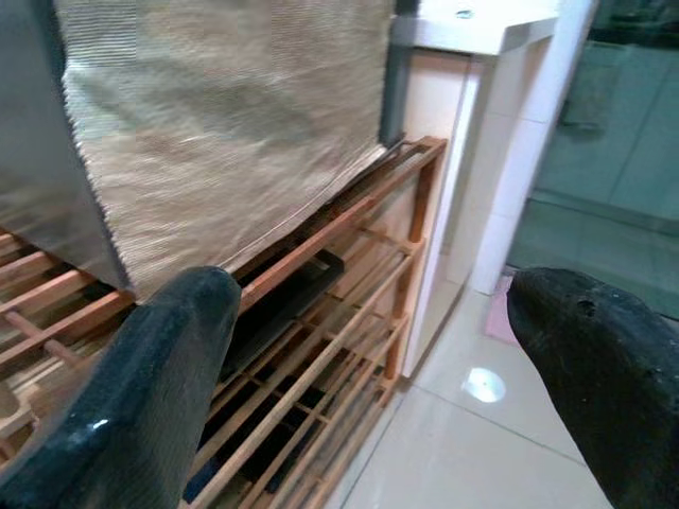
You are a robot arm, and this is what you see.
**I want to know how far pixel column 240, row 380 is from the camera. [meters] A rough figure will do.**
Its depth is about 0.48 m.

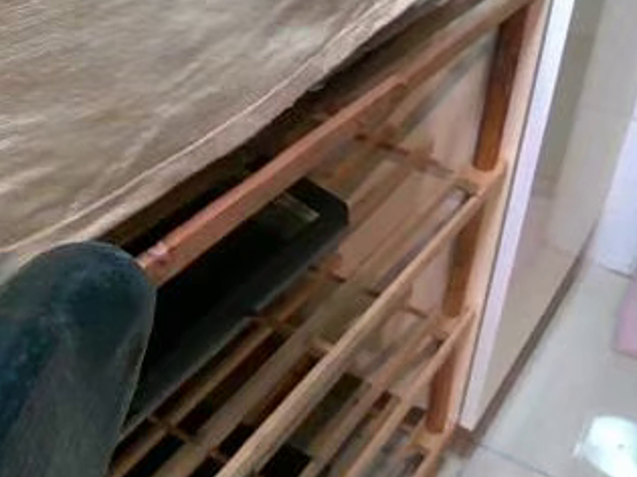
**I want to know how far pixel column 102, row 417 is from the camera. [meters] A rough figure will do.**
Its depth is about 0.09 m.

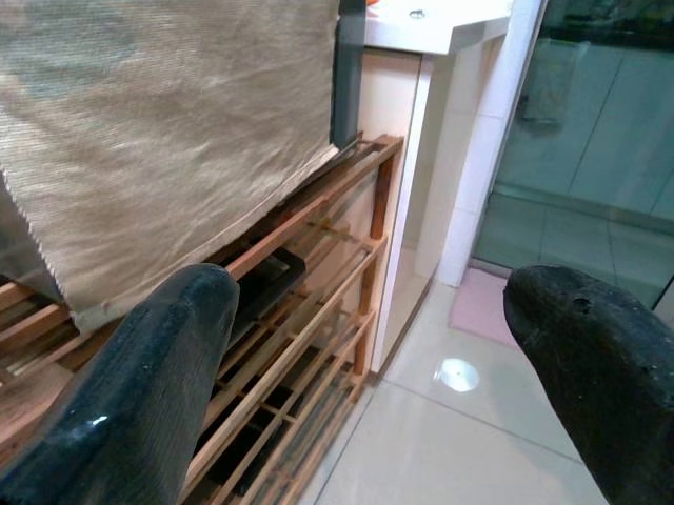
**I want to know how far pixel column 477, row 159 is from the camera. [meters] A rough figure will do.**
Its depth is about 1.04 m.

